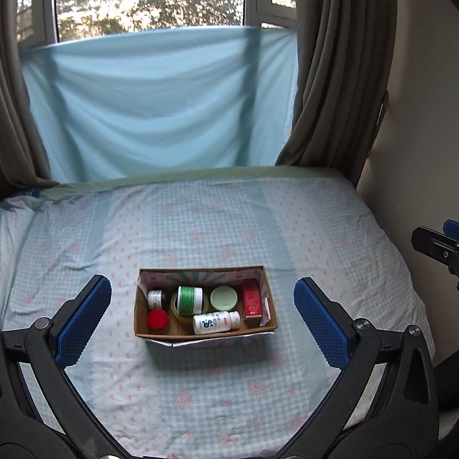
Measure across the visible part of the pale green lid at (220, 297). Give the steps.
Real size ≈ 6.8 cm
Endpoints: (209, 297), (237, 299)
Size in pixels = √((237 - 209)² + (299 - 297)²) = 28 px
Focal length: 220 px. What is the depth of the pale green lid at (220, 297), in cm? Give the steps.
Depth = focal length · real size / size in pixels = 220 · 6.8 / 28 = 53.4 cm
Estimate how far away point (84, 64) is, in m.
0.66
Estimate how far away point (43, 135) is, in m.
0.85
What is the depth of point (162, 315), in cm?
47.7
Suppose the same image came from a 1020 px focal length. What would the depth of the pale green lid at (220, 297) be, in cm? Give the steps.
Depth = focal length · real size / size in pixels = 1020 · 6.8 / 28 = 247.7 cm
